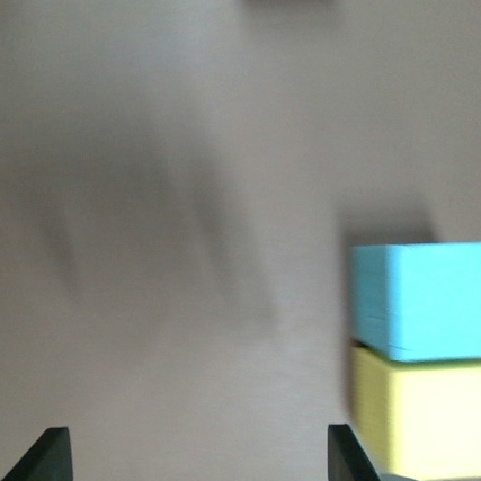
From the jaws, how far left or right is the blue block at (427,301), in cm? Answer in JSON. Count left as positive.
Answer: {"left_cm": -11.2}
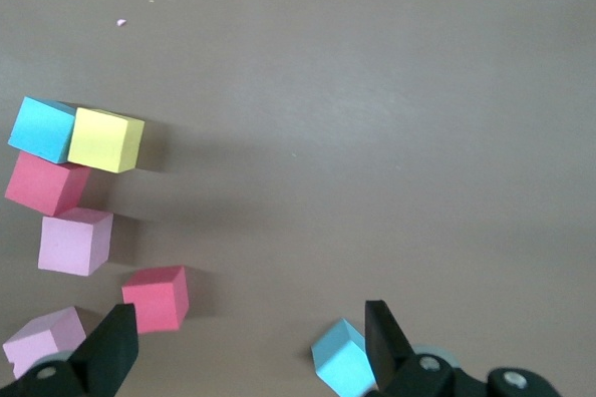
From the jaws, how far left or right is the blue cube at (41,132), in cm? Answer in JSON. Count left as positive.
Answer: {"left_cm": 25.1}
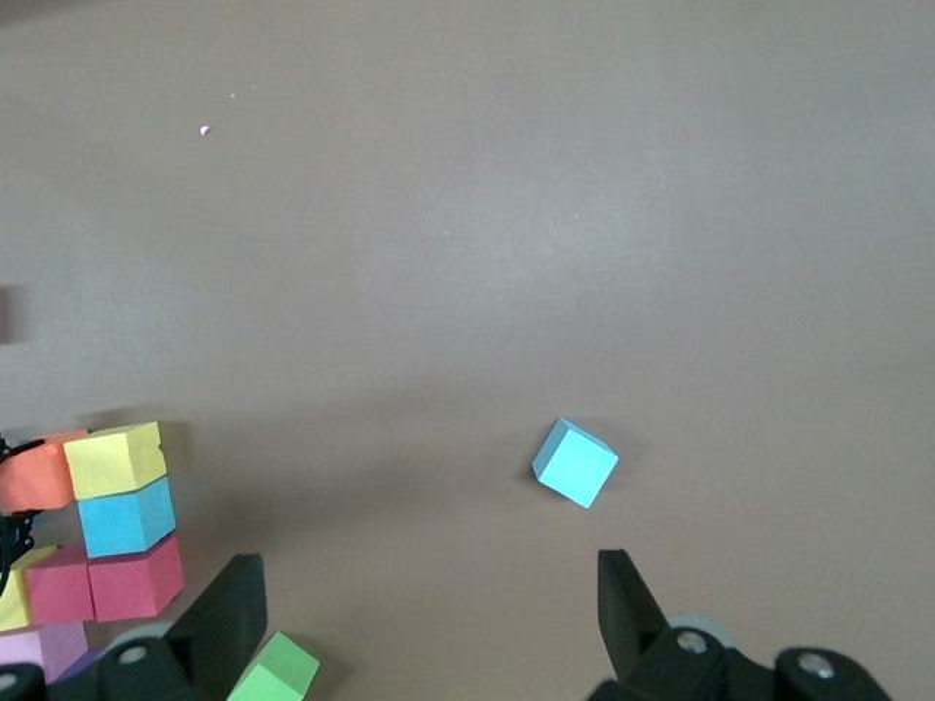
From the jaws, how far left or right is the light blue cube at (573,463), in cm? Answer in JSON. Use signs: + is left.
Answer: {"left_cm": -11.5}
